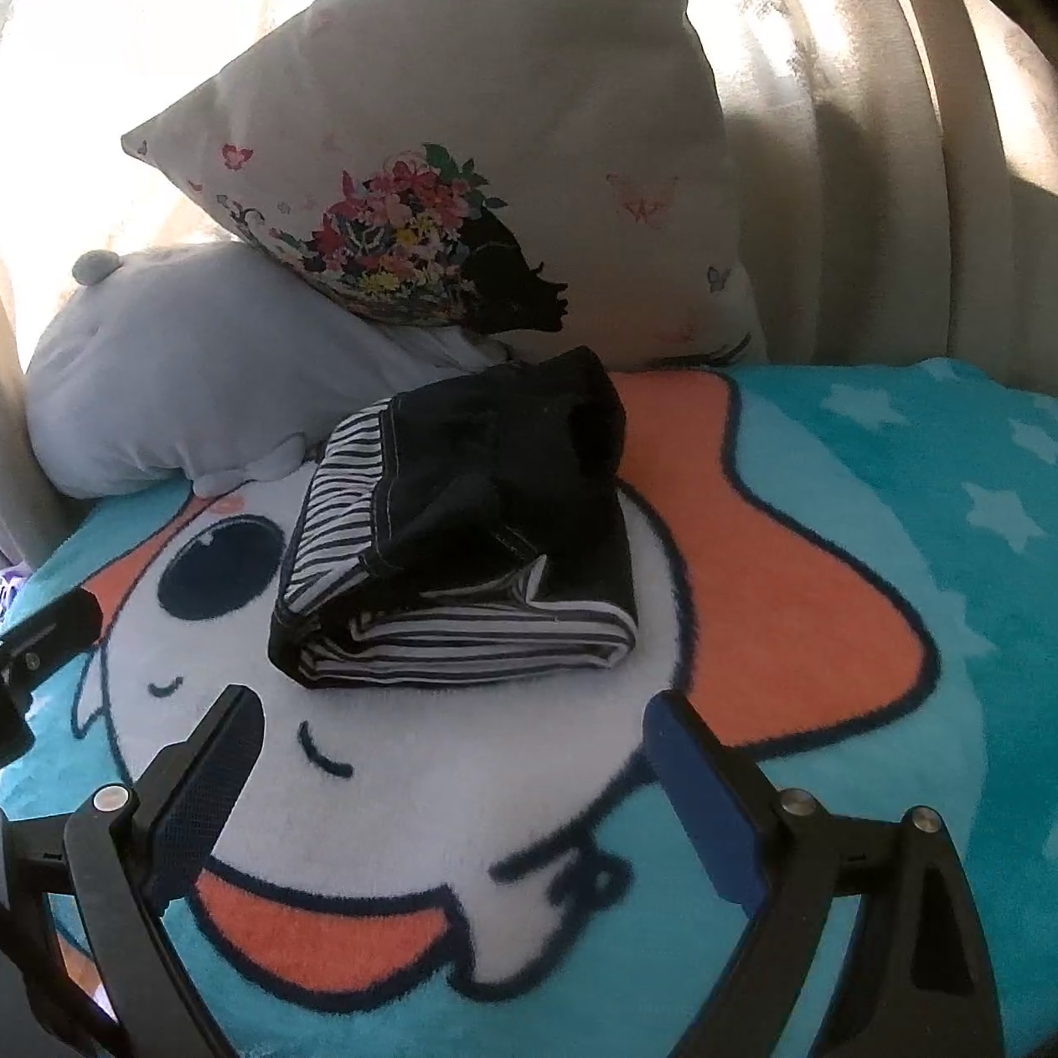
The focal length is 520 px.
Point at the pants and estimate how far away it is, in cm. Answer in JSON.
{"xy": [467, 547], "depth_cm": 18.2}
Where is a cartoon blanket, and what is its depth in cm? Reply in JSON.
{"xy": [792, 605], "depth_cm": 17.4}
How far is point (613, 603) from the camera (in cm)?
17.4
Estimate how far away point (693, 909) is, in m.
0.110
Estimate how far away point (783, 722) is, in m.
0.142
